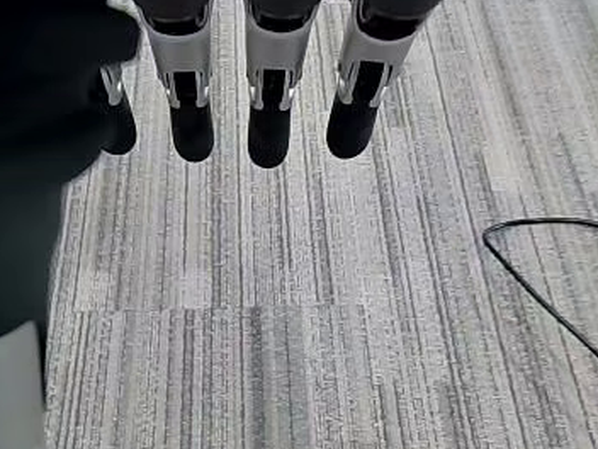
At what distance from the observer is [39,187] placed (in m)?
0.059

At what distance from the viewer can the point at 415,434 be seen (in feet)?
1.586

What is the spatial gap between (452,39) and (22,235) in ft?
2.600

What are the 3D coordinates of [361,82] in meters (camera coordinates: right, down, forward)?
(0.017, -0.040, 0.167)

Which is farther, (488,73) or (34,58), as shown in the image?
(488,73)

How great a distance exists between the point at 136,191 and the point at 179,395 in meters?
0.247

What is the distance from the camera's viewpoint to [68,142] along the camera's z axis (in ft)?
0.200

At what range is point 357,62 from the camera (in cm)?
16.1

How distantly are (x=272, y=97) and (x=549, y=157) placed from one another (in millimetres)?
582

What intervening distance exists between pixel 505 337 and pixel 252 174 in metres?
0.322

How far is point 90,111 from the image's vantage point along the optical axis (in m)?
0.063

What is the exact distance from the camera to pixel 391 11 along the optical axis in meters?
0.128

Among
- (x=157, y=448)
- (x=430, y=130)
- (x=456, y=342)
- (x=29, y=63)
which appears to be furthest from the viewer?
(x=430, y=130)

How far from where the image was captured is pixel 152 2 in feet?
0.408

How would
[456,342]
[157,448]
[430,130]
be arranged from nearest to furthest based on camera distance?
[157,448] < [456,342] < [430,130]

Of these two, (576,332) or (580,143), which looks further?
(580,143)

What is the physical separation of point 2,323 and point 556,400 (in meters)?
0.554

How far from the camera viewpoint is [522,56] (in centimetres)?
76.8

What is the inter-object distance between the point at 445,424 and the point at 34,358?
1.599 ft

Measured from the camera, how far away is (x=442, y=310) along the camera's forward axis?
21.92 inches

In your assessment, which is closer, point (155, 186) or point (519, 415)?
point (519, 415)

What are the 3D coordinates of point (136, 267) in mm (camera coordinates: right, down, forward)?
(-173, 46, 552)

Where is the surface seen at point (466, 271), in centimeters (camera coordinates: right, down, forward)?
(17.4, 5.2, 58.5)
